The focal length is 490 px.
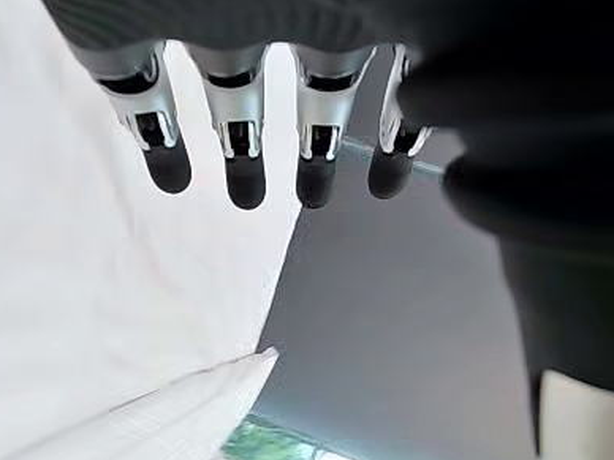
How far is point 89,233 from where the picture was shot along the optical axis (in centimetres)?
33.1

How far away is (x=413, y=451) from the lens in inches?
55.51

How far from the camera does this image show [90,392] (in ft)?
1.291

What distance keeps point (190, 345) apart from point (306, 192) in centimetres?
49.2

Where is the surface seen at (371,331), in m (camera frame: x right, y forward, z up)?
(0.185, 1.424, -0.295)

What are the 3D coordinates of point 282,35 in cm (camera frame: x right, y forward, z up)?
(-0.4, 8.1, 3.0)

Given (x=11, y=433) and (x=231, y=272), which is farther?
(x=231, y=272)

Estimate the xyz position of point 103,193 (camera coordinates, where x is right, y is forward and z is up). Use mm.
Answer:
(-139, 336, 25)

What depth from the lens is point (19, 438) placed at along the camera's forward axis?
0.312 meters

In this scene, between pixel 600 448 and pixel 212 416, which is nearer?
pixel 600 448

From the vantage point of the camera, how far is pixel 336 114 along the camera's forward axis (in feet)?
0.489

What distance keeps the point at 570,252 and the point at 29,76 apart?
0.259 meters

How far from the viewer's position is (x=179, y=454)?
2.164 ft

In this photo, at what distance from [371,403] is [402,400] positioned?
0.091m

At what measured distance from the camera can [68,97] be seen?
275mm

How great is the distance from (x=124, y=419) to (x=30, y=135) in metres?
0.317

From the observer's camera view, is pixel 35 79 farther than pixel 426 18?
Yes

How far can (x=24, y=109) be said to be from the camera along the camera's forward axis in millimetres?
247

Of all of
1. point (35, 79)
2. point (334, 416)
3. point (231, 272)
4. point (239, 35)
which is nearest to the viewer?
point (239, 35)

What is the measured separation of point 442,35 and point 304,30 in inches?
1.02

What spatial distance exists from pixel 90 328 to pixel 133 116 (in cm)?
28.6

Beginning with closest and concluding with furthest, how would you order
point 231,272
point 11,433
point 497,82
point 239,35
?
point 497,82, point 239,35, point 11,433, point 231,272

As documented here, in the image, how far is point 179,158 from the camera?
158 millimetres
